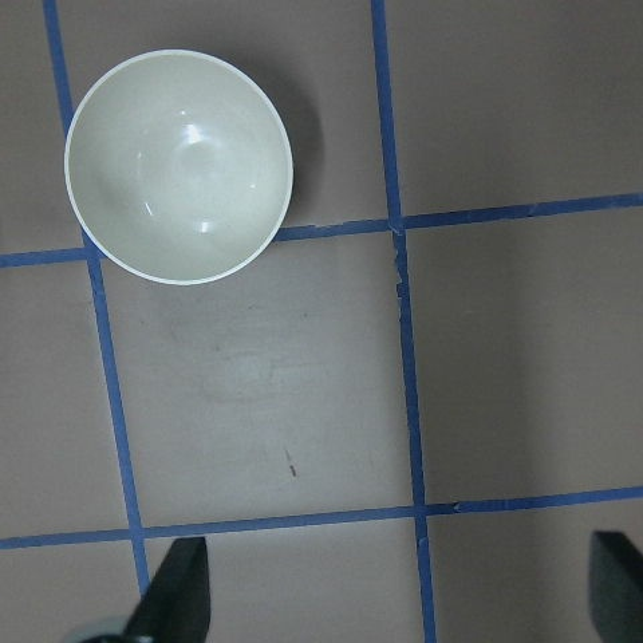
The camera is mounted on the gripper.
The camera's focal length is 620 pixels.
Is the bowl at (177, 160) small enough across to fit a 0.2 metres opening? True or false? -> true
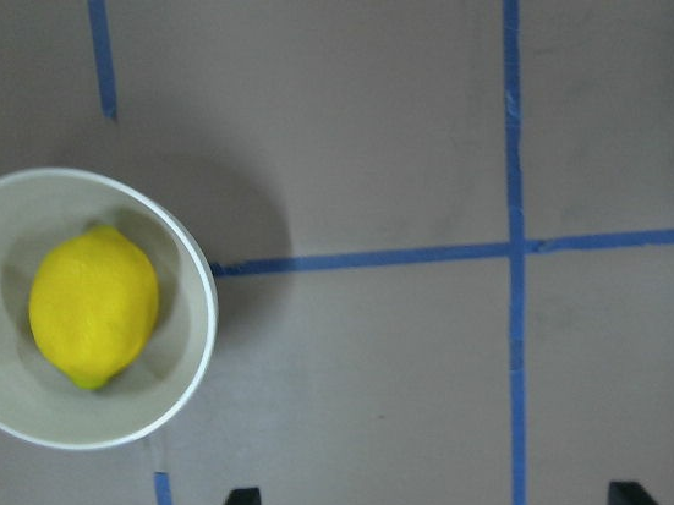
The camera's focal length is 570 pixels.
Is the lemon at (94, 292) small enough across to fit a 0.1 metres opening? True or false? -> true
